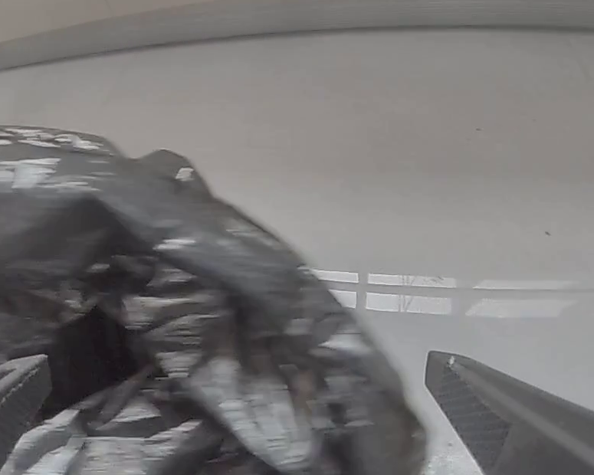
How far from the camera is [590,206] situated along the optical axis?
1.359ft

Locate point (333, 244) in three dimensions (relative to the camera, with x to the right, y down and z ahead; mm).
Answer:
(40, 7, 441)

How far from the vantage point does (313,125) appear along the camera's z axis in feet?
1.757

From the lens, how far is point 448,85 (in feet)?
1.767

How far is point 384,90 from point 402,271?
0.923ft

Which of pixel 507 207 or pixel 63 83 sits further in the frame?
pixel 63 83

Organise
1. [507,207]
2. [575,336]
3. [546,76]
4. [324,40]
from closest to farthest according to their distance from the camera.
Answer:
[575,336] → [507,207] → [546,76] → [324,40]

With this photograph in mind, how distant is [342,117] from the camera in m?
0.536

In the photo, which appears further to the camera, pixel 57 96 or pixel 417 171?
pixel 57 96

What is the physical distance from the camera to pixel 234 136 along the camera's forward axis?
0.548 m

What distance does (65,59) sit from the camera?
2.514ft

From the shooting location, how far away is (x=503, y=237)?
1.363 feet

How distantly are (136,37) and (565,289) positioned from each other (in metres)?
0.818

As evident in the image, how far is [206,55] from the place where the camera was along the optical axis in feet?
2.203

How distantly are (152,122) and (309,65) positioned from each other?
10.76 inches

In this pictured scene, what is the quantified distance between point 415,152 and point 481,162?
8.2 centimetres

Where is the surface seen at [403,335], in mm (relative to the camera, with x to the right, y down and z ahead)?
(102, 94, 381)

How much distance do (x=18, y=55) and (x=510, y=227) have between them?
3.540ft

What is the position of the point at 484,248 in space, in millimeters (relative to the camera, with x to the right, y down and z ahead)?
(198, 16, 412)

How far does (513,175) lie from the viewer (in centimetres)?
45.0

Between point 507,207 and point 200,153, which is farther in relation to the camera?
point 200,153

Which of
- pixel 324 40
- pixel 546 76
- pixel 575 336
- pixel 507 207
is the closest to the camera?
pixel 575 336

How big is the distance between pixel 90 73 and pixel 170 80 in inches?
8.87
